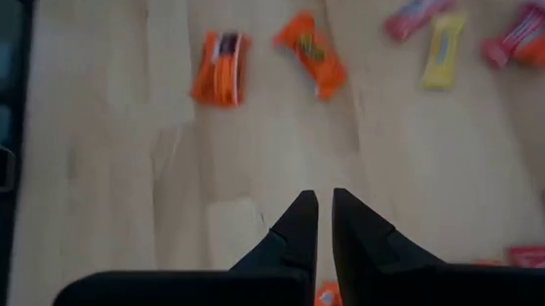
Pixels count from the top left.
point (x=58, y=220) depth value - 30.7 cm
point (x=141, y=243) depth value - 27.9 cm
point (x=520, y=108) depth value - 22.9 cm
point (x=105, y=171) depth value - 30.7 cm
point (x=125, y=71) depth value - 33.1 cm
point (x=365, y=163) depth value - 24.7 cm
